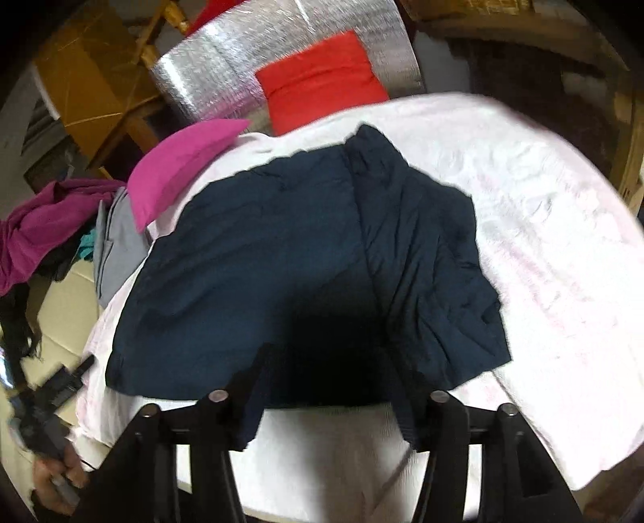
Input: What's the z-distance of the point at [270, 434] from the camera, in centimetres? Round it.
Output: I'd estimate 18 cm.
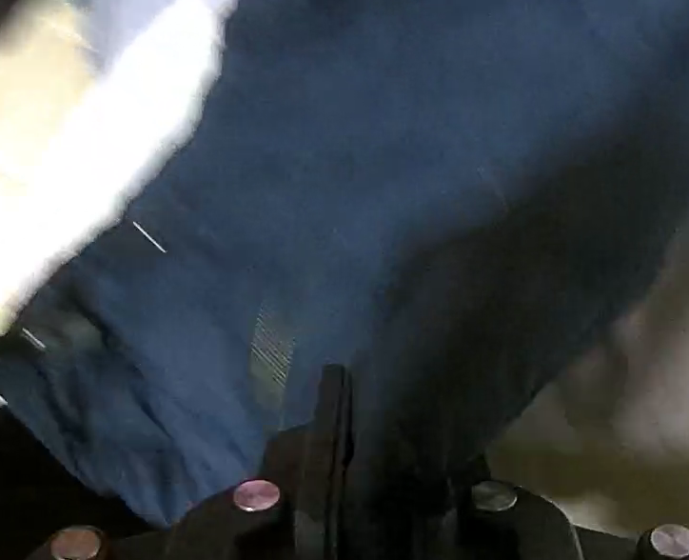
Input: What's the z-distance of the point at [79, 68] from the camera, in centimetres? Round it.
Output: I'd estimate 75 cm.
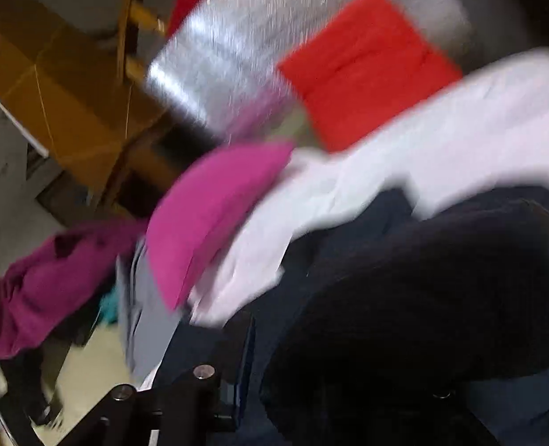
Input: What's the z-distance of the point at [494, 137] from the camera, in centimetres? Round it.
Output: I'd estimate 28 cm.
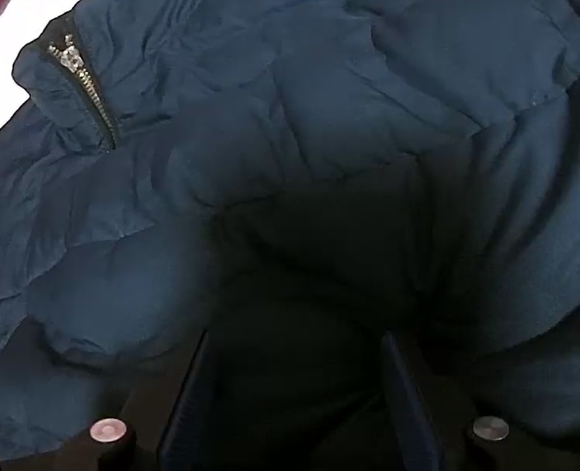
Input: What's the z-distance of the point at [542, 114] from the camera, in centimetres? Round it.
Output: I'd estimate 10 cm.
